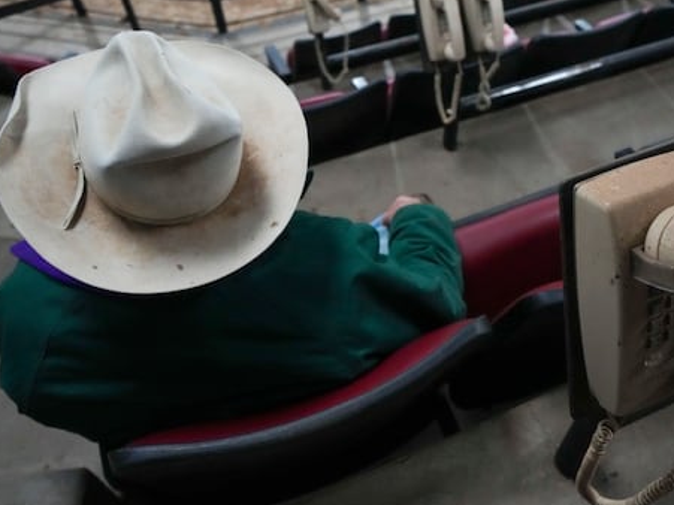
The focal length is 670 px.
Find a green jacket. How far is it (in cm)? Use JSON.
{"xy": [226, 330], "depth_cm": 72.5}
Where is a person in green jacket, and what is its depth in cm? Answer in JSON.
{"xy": [190, 247], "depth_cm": 71.6}
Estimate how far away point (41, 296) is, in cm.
71.1
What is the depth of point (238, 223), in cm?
73.7
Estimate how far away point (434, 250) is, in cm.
99.6
